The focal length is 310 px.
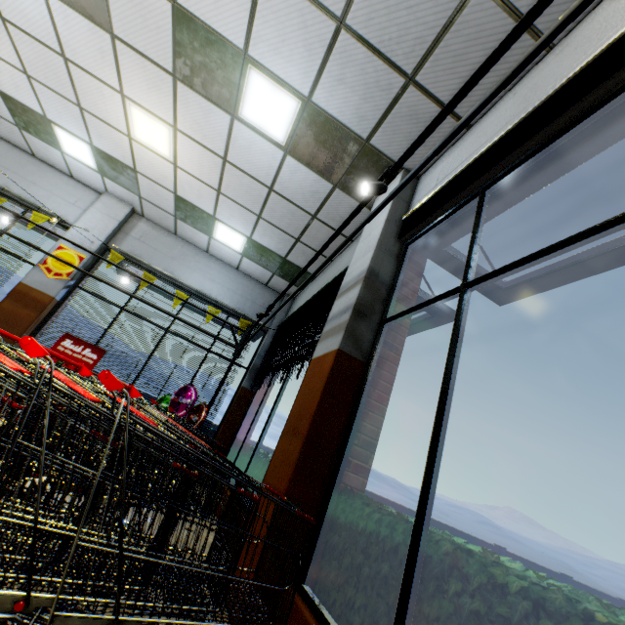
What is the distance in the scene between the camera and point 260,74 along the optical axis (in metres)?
3.89

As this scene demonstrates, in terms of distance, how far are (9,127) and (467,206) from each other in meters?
9.46

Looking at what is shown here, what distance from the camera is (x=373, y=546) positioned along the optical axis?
6.73 feet

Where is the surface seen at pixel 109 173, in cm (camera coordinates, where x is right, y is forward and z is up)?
(-448, 691, 308)

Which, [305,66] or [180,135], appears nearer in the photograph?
[305,66]

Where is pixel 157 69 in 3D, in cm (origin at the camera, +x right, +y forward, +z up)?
(-215, 434, 337)

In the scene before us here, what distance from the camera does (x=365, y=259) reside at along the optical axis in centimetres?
374

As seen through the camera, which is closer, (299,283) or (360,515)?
(360,515)

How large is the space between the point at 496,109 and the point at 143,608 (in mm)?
4454

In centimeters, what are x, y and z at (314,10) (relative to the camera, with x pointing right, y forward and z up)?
(2, 315, 304)

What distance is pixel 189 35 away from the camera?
3797mm

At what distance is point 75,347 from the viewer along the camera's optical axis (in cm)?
624

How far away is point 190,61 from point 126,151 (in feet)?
9.43

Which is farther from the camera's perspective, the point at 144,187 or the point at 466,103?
the point at 144,187

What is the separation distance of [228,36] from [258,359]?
614 centimetres

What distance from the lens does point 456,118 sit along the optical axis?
3506mm

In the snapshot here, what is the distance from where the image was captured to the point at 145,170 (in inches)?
250

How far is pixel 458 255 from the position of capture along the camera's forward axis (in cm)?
376

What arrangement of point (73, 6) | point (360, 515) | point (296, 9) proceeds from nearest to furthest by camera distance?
point (360, 515) → point (296, 9) → point (73, 6)

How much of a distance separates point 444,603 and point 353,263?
337cm

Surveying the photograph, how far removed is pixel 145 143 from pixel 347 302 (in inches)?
196

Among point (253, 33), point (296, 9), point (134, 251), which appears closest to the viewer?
point (296, 9)

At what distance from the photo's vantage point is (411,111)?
362 cm
